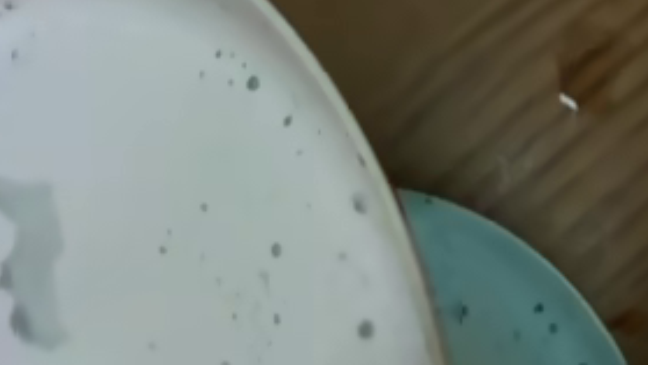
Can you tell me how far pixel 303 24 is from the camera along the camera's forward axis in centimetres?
27.2

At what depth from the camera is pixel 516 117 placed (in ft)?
0.799

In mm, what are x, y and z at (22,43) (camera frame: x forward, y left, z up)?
(134, 49, 23)

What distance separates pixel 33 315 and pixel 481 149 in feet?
0.501

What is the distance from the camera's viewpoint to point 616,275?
0.739 ft

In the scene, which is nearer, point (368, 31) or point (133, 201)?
point (133, 201)

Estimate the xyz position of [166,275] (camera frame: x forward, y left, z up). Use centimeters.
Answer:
(12.4, 2.4, -1.5)

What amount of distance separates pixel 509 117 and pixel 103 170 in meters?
0.152

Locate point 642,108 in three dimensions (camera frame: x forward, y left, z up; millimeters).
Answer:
(231, -103, 24)

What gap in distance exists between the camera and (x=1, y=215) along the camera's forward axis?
13.8 centimetres

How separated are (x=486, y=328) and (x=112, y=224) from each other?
13.6cm

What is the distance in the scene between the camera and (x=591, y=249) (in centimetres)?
22.9

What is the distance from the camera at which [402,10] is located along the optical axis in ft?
0.859

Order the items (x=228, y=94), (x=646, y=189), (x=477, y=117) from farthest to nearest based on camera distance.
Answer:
(x=477, y=117) > (x=646, y=189) > (x=228, y=94)

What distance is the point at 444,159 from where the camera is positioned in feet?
0.817

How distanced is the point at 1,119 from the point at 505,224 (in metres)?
0.154

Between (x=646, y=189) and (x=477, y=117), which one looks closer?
(x=646, y=189)

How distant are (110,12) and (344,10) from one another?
0.496ft

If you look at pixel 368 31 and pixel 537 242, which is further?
pixel 368 31

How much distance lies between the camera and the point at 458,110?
0.250 metres

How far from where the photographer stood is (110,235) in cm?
12.9

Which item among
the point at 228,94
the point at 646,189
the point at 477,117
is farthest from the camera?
the point at 477,117

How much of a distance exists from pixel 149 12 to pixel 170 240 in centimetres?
3.6
